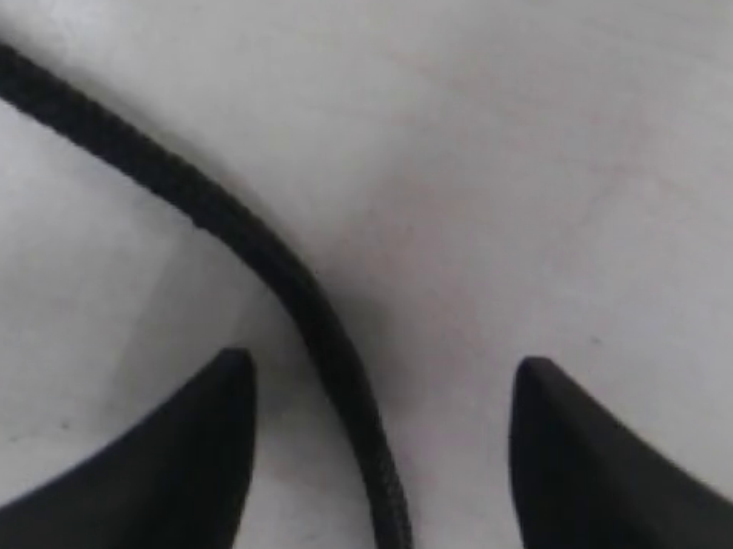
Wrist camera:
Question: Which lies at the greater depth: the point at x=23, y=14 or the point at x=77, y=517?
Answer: Probably the point at x=23, y=14.

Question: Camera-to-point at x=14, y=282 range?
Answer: Roughly 0.119 metres from the viewpoint.

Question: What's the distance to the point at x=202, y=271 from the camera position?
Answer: The depth is 0.122 metres.

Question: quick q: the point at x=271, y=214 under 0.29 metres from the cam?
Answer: Yes.

